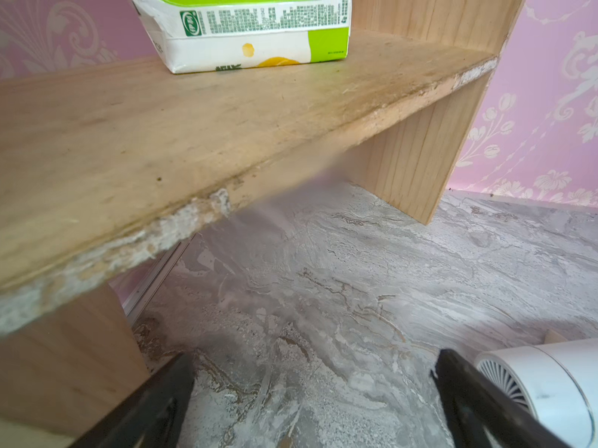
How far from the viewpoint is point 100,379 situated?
15.8cm

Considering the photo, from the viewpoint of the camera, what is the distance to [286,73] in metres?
0.182

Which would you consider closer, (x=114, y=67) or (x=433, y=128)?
(x=114, y=67)

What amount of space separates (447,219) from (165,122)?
15.52 inches

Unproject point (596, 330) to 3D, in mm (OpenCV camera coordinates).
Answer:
(331, 111, 259)

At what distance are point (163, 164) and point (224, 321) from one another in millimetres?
224

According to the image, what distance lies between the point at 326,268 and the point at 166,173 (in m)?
0.258

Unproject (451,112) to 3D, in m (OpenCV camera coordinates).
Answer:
(0.174, -0.119, 0.275)

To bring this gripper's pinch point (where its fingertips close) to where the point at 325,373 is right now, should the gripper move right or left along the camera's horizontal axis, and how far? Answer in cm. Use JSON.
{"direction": "right", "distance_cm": 2.0}

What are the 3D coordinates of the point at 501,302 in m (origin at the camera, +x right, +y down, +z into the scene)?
(0.242, 0.088, 0.286)

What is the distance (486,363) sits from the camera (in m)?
0.210

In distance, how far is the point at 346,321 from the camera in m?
0.280

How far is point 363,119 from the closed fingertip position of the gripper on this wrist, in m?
0.112

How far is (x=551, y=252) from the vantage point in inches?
13.00

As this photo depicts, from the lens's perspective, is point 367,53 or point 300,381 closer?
point 367,53

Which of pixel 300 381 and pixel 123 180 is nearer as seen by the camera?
pixel 123 180

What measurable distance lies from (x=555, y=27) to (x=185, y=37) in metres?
0.421

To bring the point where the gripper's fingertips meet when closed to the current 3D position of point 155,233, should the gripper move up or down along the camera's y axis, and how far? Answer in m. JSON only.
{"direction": "up", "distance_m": 0.046}

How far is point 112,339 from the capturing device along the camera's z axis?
0.700 ft

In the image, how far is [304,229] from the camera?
37.7cm

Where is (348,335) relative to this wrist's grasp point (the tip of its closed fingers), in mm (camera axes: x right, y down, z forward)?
(47, 63, 174)

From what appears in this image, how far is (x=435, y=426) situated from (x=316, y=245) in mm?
218

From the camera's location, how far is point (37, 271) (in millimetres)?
72

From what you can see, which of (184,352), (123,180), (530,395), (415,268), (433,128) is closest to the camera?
(123,180)

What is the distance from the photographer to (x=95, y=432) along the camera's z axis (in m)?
0.065

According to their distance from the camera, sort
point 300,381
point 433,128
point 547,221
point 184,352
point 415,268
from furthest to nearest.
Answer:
point 547,221 → point 415,268 → point 433,128 → point 184,352 → point 300,381

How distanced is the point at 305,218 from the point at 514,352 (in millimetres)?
280
